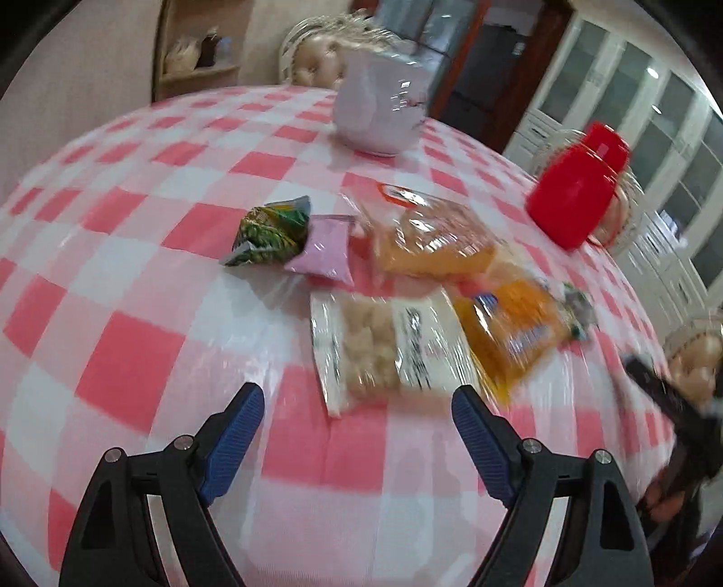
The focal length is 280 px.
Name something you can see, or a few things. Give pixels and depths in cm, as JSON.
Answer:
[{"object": "pink packet", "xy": [326, 251], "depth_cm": 15.2}, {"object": "orange bag", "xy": [511, 330], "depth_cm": 14.3}, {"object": "green packet", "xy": [271, 228], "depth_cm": 14.8}, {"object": "bread bag", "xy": [434, 239], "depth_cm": 16.4}]

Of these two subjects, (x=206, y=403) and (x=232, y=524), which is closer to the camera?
(x=232, y=524)

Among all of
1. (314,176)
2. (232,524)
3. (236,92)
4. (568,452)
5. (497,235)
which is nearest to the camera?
(232,524)

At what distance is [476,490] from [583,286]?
0.359m

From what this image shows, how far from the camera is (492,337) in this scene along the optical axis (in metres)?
0.140

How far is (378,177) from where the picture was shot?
0.934 ft

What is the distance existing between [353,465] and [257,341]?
3.06 inches

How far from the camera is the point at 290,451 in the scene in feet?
0.361

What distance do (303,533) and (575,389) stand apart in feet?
0.768

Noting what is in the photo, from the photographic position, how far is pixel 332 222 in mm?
166

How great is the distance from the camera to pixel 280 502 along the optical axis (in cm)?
9.5

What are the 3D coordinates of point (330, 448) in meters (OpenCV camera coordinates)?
(-0.012, 0.062, 0.116)

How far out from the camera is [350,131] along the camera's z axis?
0.286 metres

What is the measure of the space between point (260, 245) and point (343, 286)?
0.190 ft

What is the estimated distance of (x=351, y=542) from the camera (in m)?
0.091

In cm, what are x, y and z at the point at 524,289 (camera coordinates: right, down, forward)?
(12.3, -1.7, 17.6)

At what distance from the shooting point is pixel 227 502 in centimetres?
8.7

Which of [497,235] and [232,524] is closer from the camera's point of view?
[232,524]
